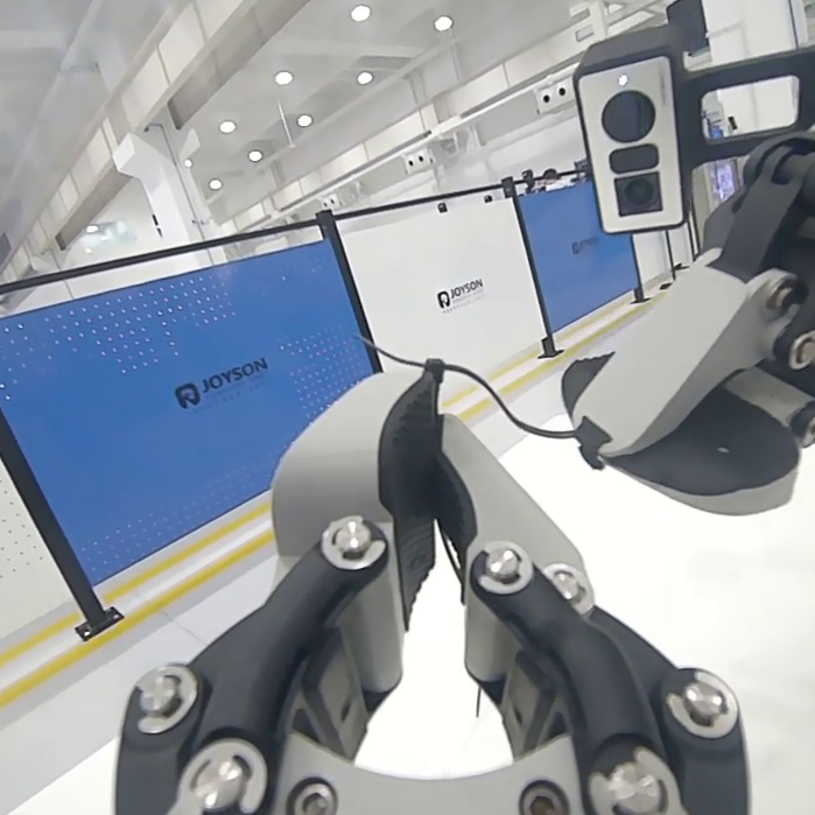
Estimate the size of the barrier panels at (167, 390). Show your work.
True size ≈ 144.5 cm
Endpoints: (26, 459), (349, 302)
Apparent size = sqrt((349 - 26)^2 + (459 - 302)^2) = 359 px
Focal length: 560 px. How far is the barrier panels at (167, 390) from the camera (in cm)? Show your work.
Distance = focal length * true size / apparent size = 560 * 144.5 / 359 = 225.4 cm
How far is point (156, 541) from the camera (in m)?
2.066
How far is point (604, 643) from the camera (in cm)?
7.4
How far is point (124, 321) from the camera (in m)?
2.028
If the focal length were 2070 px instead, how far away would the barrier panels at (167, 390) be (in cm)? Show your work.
Distance = focal length * true size / apparent size = 2070 * 144.5 / 359 = 833.2 cm
